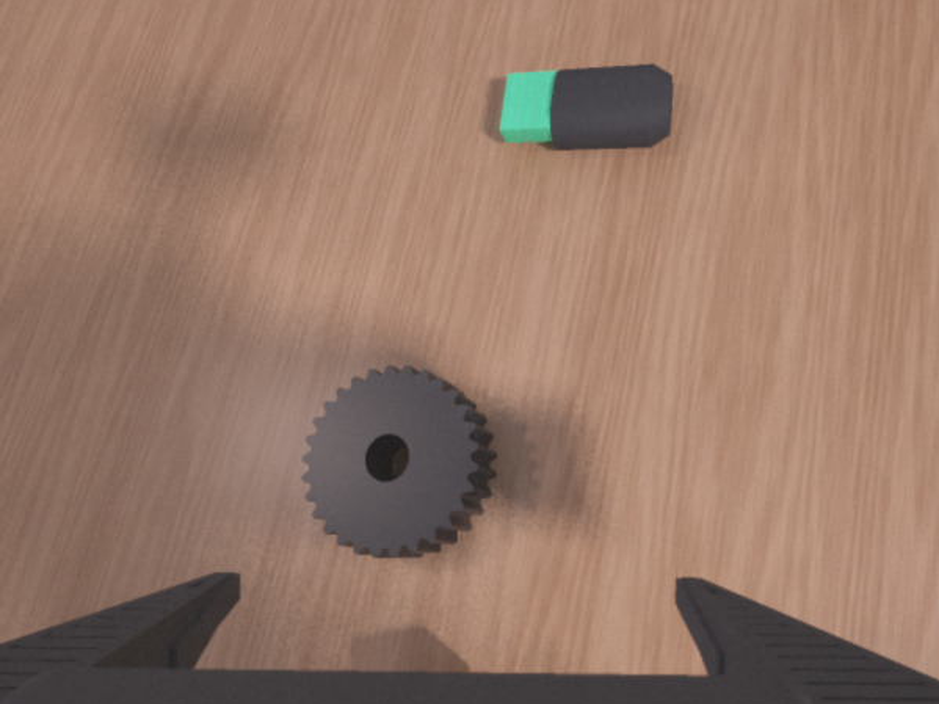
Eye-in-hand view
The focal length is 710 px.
In image terms, is the plug left of the end effector?
Answer:
No
my fingertips and the gear, less than 4.2 cm apart?
Answer:
No
Determine whether the point at x=853, y=71 is positioned to the right of the gripper in the frame.
Answer:
Yes
